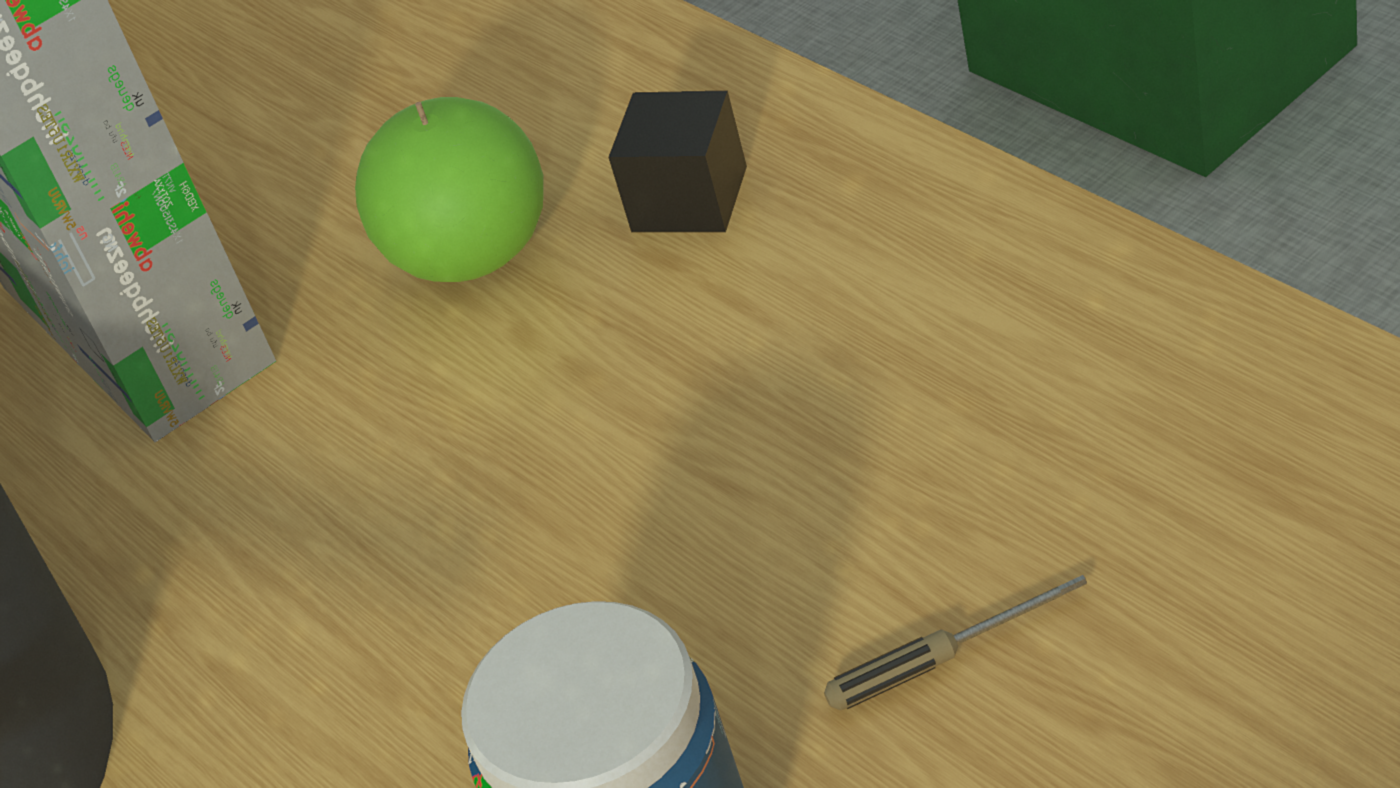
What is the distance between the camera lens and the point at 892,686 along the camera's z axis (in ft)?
2.665

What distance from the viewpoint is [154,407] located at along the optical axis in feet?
3.198

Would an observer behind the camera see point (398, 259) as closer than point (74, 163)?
No

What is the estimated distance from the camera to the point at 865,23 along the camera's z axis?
2190mm

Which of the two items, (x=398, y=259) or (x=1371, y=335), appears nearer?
(x=1371, y=335)

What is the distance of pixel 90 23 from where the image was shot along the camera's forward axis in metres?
0.874

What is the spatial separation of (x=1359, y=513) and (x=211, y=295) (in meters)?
0.457

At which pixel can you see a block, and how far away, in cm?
(678, 162), 97.9 cm

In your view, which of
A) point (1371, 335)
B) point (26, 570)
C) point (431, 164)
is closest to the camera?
point (26, 570)

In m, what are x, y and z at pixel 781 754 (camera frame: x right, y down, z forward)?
(0.028, 0.122, 0.806)

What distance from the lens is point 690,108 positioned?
99.8 centimetres

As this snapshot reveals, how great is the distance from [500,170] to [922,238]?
0.574ft

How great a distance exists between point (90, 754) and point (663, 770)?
0.846 feet

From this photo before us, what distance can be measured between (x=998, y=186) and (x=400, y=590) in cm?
30.0

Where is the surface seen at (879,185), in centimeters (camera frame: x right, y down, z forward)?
(7.6, -8.8, 100.3)

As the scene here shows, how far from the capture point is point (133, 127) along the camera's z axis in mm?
906

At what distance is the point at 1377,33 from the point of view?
2029mm

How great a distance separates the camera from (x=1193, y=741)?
2.542ft
